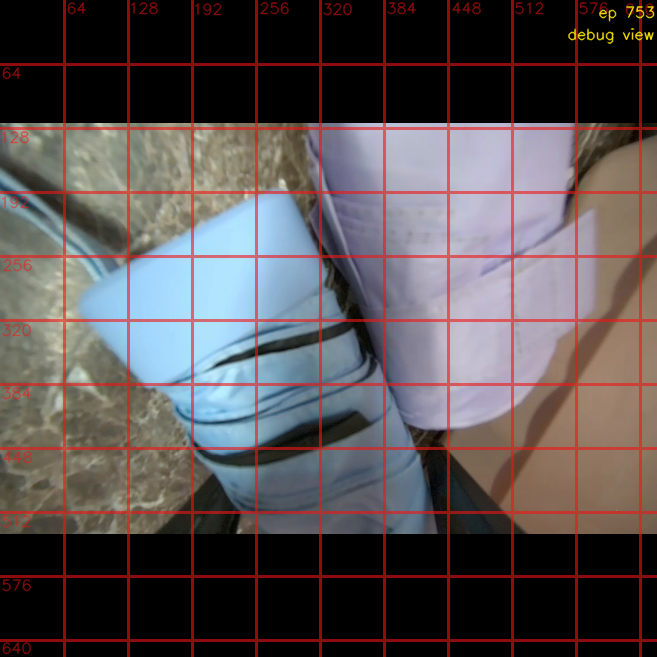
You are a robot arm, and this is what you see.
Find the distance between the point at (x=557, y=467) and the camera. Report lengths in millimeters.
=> 100 mm
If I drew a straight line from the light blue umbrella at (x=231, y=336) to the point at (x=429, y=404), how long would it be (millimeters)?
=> 65 mm
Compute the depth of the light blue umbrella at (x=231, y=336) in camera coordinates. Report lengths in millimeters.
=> 51 mm
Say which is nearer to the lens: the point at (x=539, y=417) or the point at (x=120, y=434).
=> the point at (x=120, y=434)
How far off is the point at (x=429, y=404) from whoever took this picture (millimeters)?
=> 76 mm
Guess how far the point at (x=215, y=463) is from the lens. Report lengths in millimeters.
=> 60 mm
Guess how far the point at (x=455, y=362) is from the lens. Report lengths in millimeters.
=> 69 mm
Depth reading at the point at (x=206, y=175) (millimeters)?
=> 64 mm
